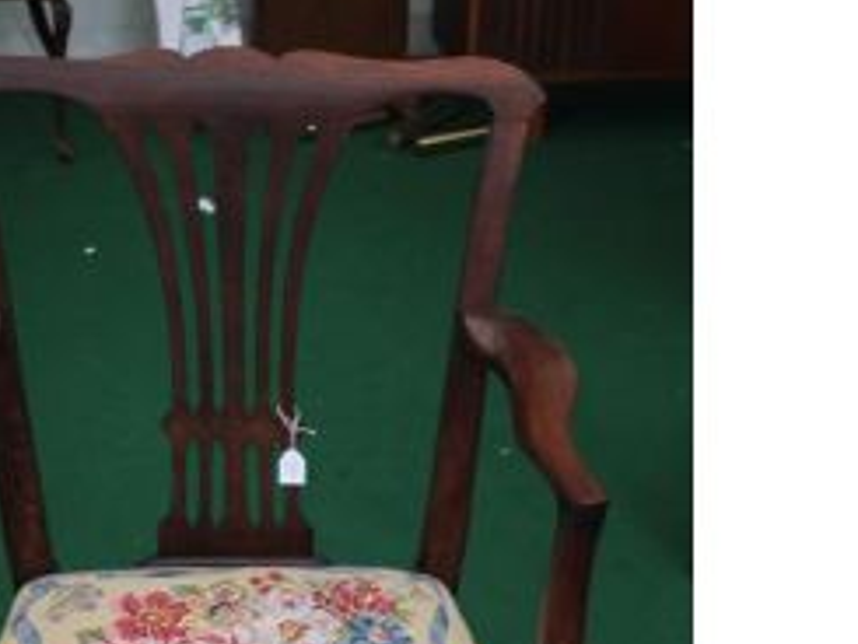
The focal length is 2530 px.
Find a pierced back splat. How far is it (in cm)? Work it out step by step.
Pixel: (232, 246)
Endpoints: (225, 554), (232, 50)
Size in pixels = √((232 − 225)² + (554 − 50)²) = 504 px
Actual size ≈ 46.1 cm
Depth = focal length × actual size / size in pixels = 2530 × 46.1 / 504 = 231.4 cm
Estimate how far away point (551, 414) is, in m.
2.148
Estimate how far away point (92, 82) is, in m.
2.241
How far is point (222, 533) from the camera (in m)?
2.402
